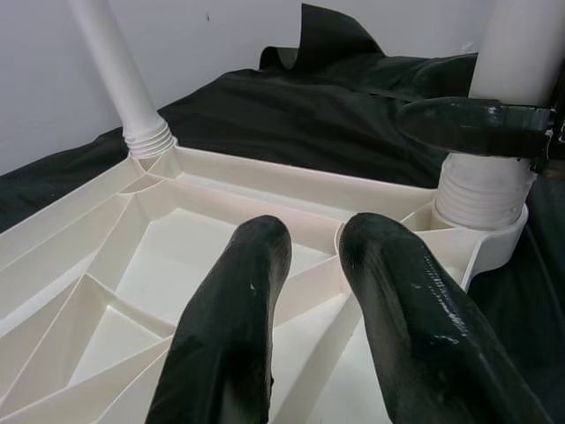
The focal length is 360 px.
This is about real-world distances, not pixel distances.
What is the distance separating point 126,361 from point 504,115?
22.3 centimetres

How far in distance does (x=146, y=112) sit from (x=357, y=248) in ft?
1.186

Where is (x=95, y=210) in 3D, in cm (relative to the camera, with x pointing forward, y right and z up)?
(31.0, -16.4, 0.1)

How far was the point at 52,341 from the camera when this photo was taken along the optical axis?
0.669 feet

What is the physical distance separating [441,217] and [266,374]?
8.39 inches

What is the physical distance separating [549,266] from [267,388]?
24.9cm

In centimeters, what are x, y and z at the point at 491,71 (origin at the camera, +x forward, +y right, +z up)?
(18.5, 10.8, 7.3)

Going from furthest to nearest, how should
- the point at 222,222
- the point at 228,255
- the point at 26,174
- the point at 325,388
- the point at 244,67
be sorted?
1. the point at 244,67
2. the point at 26,174
3. the point at 222,222
4. the point at 325,388
5. the point at 228,255

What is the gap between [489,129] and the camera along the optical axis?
0.175 metres

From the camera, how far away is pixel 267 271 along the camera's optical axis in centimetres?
7.3

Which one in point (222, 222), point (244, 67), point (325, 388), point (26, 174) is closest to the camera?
point (325, 388)

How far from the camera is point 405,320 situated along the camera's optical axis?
0.196ft

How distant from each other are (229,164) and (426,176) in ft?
0.629

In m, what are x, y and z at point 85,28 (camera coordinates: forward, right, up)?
(0.338, -0.190, 0.174)

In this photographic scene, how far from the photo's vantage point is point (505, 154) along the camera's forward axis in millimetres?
179

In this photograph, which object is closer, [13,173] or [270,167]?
[270,167]

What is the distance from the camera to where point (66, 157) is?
49.7cm

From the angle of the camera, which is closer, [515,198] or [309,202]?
[515,198]

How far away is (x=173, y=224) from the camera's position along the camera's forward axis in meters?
0.317

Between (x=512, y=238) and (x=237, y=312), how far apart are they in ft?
0.769

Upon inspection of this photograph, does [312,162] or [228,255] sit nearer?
[228,255]

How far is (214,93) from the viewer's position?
59.9 cm

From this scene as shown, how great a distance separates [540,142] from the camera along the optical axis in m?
0.171
